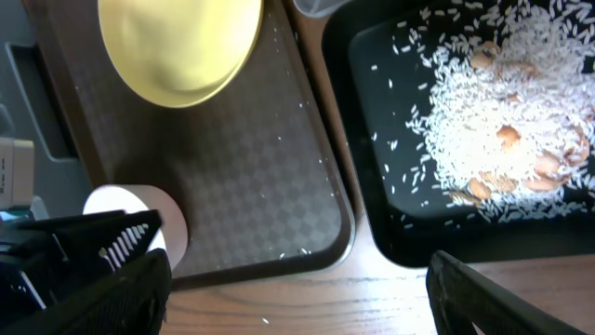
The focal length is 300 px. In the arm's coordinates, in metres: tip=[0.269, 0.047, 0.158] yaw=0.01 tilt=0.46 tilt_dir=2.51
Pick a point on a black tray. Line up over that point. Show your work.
Black tray: at (373, 205)
Going straight down, the gripper lands at: (365, 184)
Error right in the picture ≈ 0.006 m
Error up in the picture ≈ -0.016 m
Picture right, in the arm's axes = (cos(yaw), sin(yaw)) = (cos(0.01), sin(0.01)) = (1.000, 0.010)
Picture up, in the arm's axes = (-sin(yaw), cos(yaw)) = (-0.010, 1.000)
Move = error right × picture right + error up × picture up = 0.006 × (1.000, 0.010) + (-0.016) × (-0.010, 1.000) = (0.006, -0.016) m
Goal = tip + move = (0.269, 0.047) + (0.006, -0.016) = (0.275, 0.031) m
Length of the move = √(0.006² + (-0.016)²) = 0.017 m
Already lined up (within 0.02 m)? 0.017 < 0.02, so yes
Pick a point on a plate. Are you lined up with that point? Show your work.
Plate: at (181, 46)
Going straight down, the gripper lands at: (365, 184)
Error right in the picture ≈ -0.185 m
Error up in the picture ≈ 0.117 m
Picture right, in the arm's axes = (cos(yaw), sin(yaw)) = (cos(0.01), sin(0.01)) = (1.000, 0.010)
Picture up, in the arm's axes = (-sin(yaw), cos(yaw)) = (-0.010, 1.000)
Move = error right × picture right + error up × picture up = -0.185 × (1.000, 0.010) + 0.117 × (-0.010, 1.000) = (-0.186, 0.115) m
Goal = tip + move = (0.269, 0.047) + (-0.186, 0.115) = (0.083, 0.162) m
Length of the move = √((-0.186)² + 0.115²) = 0.219 m
Lined up (within 0.02 m)? 0.219 ≥ 0.02, so no
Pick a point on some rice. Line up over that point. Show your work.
Rice: at (483, 130)
Going straight down, the gripper lands at: (365, 184)
Error right in the picture ≈ 0.077 m
Error up in the picture ≈ 0.041 m
Picture right, in the arm's axes = (cos(yaw), sin(yaw)) = (cos(0.01), sin(0.01)) = (1.000, 0.010)
Picture up, in the arm's axes = (-sin(yaw), cos(yaw)) = (-0.010, 1.000)
Move = error right × picture right + error up × picture up = 0.077 × (1.000, 0.010) + 0.041 × (-0.010, 1.000) = (0.077, 0.042) m
Goal = tip + move = (0.269, 0.047) + (0.077, 0.042) = (0.346, 0.089) m
Length of the move = √(0.077² + 0.042²) = 0.088 m
Already lined up (within 0.02 m)? 0.088 ≥ 0.02, so no
